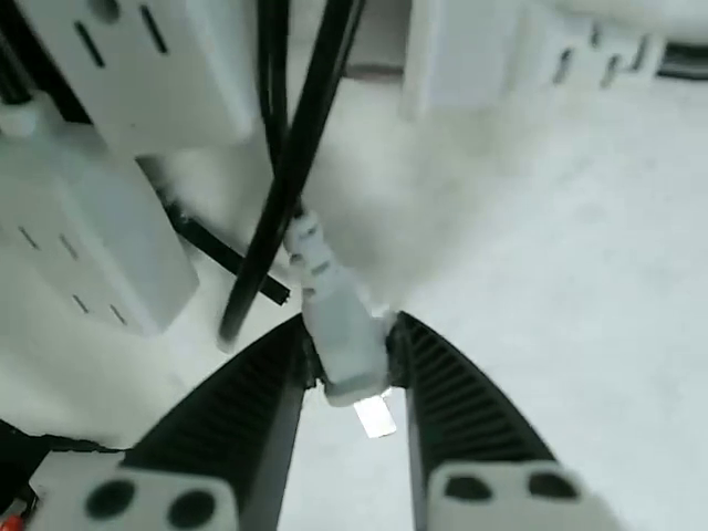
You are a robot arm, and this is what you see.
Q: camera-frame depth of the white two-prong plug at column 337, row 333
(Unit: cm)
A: About 11.5 centimeters from the camera.
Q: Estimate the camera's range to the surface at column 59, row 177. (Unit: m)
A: 0.089 meters from the camera.
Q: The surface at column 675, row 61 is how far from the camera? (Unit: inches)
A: Around 3.1 inches.
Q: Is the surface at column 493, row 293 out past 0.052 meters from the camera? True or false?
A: True
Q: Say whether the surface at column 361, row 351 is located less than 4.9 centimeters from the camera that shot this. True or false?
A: False
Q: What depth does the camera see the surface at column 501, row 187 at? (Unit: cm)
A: The surface at column 501, row 187 sits about 10.2 centimeters away.
